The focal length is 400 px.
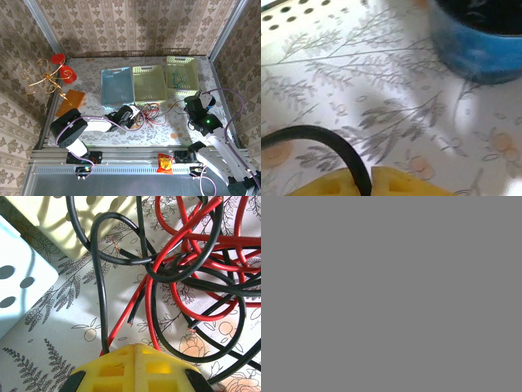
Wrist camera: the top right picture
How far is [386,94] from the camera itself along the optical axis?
295mm

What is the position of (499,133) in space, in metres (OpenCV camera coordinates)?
(0.072, 0.023, 0.280)

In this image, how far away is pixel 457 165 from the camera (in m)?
0.276

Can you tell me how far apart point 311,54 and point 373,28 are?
0.176 feet

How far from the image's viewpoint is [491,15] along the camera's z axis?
0.300 m

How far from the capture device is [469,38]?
0.726ft

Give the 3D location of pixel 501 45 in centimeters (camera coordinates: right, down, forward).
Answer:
(5.9, -2.9, 21.8)

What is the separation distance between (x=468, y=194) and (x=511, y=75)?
82mm

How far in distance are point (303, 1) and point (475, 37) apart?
130mm

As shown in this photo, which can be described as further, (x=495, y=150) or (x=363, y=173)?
(x=495, y=150)

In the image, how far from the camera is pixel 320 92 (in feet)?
0.981

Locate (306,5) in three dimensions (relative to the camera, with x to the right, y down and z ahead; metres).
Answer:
(-0.063, -0.068, 0.285)

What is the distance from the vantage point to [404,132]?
11.23 inches

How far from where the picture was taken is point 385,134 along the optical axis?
0.286m

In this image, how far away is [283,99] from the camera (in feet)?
0.983

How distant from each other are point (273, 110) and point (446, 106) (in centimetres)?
12.8

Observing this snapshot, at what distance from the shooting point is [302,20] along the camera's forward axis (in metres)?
0.304

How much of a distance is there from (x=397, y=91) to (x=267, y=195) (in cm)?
11.5

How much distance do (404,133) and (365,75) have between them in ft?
0.172
